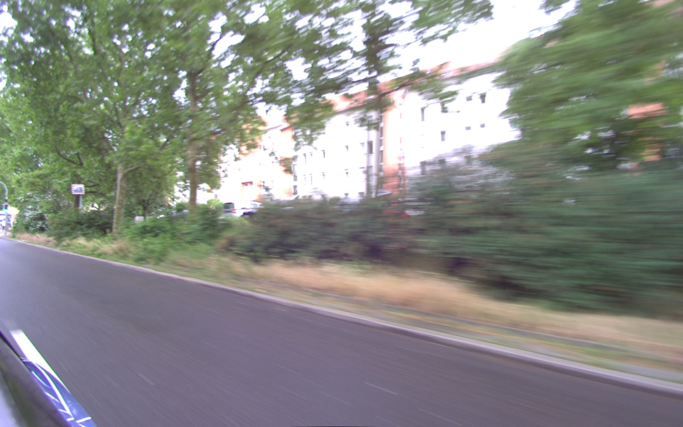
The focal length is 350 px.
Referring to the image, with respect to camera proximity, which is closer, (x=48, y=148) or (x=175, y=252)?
(x=175, y=252)

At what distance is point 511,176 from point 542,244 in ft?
3.22

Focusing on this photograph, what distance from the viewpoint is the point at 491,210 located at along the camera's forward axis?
226 inches

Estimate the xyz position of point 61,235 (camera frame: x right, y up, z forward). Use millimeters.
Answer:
(-16083, -1321, 20727)

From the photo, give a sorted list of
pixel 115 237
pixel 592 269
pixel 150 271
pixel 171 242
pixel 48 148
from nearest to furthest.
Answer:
pixel 592 269
pixel 150 271
pixel 171 242
pixel 115 237
pixel 48 148

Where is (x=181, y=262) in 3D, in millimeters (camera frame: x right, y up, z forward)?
(-4332, -1357, 9919)

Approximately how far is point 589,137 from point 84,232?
20.5 meters

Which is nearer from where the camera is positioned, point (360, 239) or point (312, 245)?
point (360, 239)

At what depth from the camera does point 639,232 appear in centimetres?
399

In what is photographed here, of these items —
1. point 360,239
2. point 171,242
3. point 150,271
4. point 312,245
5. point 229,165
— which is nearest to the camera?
point 360,239

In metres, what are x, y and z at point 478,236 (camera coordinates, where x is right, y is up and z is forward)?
(2.00, -0.33, 5.00)

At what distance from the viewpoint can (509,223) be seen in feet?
15.2

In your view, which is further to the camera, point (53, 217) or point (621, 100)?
point (53, 217)

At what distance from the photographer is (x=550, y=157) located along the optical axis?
4776mm

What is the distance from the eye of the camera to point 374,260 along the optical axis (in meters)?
6.92

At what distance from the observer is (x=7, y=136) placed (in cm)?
2920

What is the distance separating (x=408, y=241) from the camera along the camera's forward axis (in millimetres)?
5918

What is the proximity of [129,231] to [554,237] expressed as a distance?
13.3 meters

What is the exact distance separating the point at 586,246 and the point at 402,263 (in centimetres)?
292

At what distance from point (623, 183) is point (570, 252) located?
0.95 metres

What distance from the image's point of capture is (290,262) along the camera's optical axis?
7890mm

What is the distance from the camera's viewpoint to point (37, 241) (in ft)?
75.6

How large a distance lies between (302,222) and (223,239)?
10.4ft
